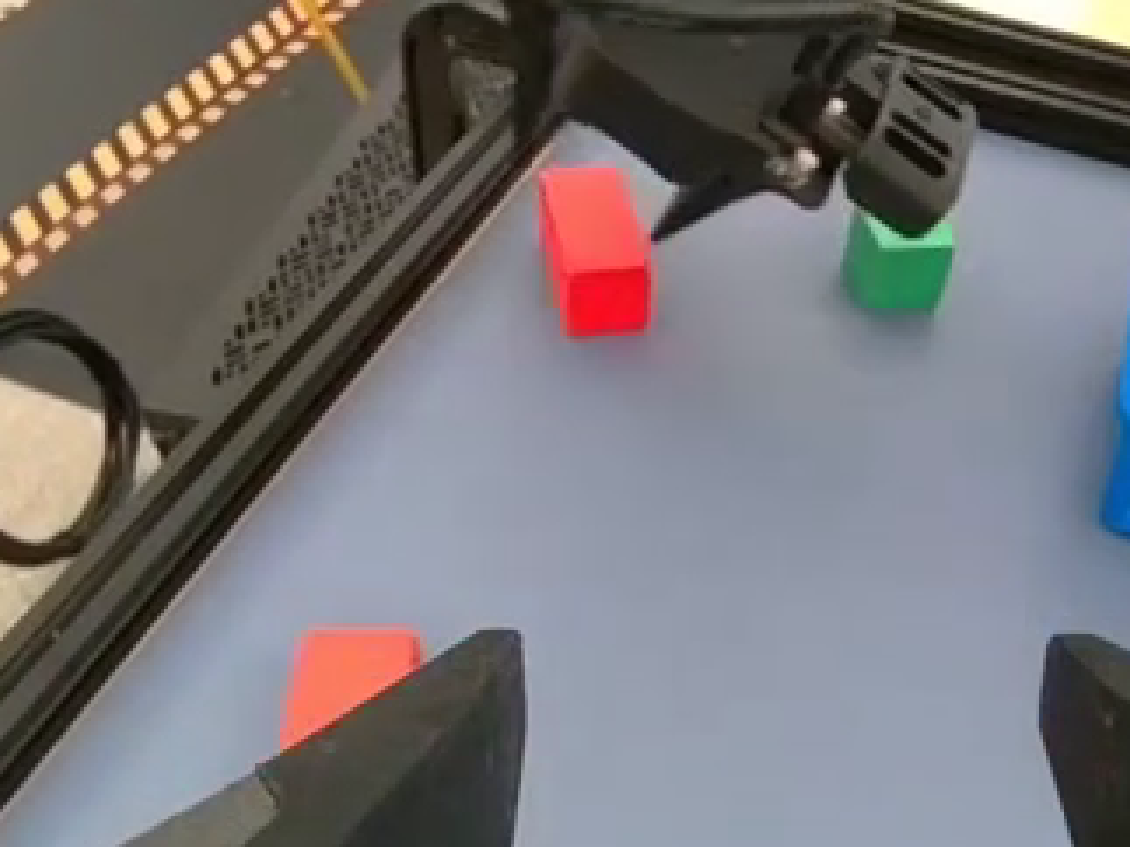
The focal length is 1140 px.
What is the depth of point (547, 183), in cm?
42.9
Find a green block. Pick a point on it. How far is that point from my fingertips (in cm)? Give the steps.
Where the fingertips would meet: at (786, 699), depth ≈ 11.0 cm
Green block: at (900, 278), depth ≈ 41.7 cm
Forward = object depth - fingertip depth = 41.7 - 11.0 = 30.7 cm
Right of the fingertips ≈ 7.1 cm
Down from the fingertips ≈ -10.1 cm
Straight-line distance = √(forward² + right² + down²) = √(30.7² + 7.1² + (-10.1)²) = 33.1 cm
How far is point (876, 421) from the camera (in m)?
0.392
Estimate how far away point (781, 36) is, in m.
0.289
